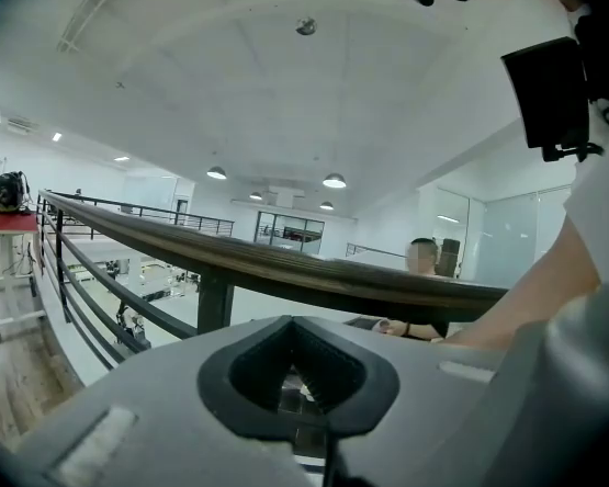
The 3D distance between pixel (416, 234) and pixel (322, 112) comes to 2.91 m.
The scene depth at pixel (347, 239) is 7.21 m.
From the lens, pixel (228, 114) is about 2.98 m away.
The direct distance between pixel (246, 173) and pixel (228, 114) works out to 3.39 m.
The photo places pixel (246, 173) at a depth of 6.30 m.
